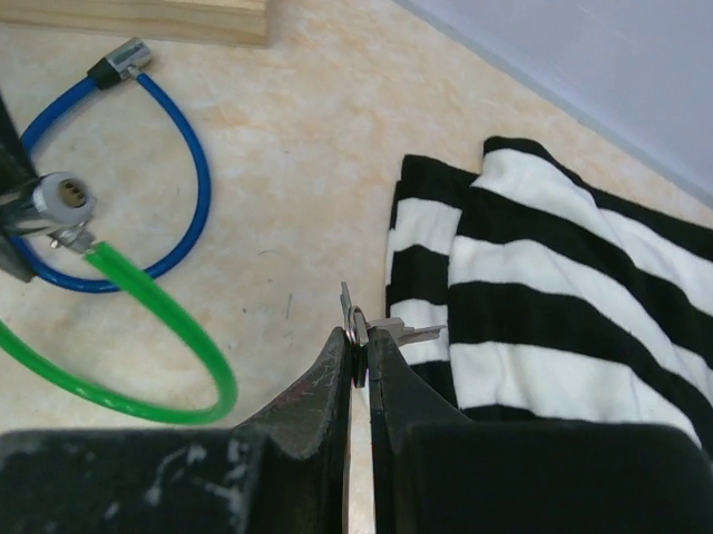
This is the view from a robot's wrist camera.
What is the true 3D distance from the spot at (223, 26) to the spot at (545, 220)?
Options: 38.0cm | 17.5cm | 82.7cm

38.0cm

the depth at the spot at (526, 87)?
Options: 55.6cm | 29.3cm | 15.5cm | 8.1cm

55.6cm

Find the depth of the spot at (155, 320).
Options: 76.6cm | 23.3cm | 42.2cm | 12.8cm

42.2cm

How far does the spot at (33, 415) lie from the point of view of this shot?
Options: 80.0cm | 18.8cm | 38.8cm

38.8cm

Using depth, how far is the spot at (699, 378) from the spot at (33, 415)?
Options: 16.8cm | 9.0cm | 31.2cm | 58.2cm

58.2cm

